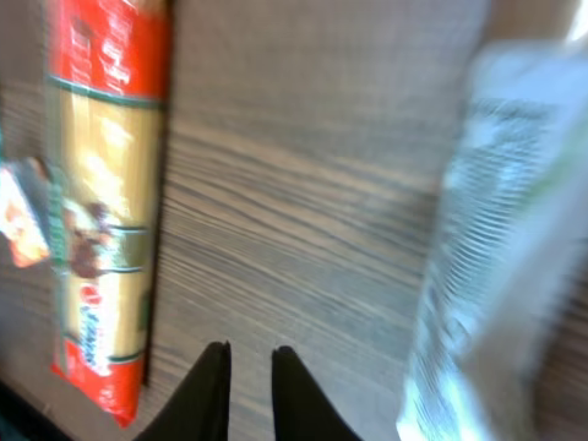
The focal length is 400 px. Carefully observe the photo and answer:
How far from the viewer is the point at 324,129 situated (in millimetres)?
185

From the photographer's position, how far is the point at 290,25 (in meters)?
0.18

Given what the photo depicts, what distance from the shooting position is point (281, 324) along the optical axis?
229mm

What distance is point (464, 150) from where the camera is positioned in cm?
16.3

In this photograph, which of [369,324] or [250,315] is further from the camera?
[250,315]

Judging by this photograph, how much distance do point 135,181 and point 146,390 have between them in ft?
0.62

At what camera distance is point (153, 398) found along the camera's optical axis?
31.1 centimetres

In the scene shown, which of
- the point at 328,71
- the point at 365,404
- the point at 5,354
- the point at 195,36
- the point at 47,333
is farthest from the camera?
the point at 5,354

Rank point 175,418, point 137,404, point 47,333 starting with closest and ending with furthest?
point 175,418, point 137,404, point 47,333

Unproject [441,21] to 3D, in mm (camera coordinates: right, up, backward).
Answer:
(54, 74, -153)

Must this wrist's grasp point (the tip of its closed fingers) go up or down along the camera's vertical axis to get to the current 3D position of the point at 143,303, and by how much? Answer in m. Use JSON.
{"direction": "down", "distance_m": 0.022}

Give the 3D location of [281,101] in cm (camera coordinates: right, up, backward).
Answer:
(-0.7, 5.7, -18.9)

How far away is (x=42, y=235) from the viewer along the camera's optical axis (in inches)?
10.66

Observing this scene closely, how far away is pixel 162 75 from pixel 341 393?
19.9 centimetres

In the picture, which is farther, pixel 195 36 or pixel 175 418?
pixel 195 36

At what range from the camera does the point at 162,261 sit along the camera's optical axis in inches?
10.19

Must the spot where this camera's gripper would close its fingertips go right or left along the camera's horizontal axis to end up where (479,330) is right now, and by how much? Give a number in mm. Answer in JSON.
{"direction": "right", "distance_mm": 84}

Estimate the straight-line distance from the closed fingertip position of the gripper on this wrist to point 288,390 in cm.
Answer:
2.7

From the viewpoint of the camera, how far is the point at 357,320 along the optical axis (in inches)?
8.15

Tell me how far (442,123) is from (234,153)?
0.10 meters

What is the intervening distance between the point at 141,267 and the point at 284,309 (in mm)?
96

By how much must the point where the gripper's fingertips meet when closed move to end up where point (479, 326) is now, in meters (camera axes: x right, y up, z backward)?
(0.084, -0.008, -0.072)

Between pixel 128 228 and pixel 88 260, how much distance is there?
38mm

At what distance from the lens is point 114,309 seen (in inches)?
9.77

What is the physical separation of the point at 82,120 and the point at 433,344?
20.8cm

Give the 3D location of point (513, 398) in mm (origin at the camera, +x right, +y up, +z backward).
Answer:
(93, -76, -178)

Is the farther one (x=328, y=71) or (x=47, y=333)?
(x=47, y=333)
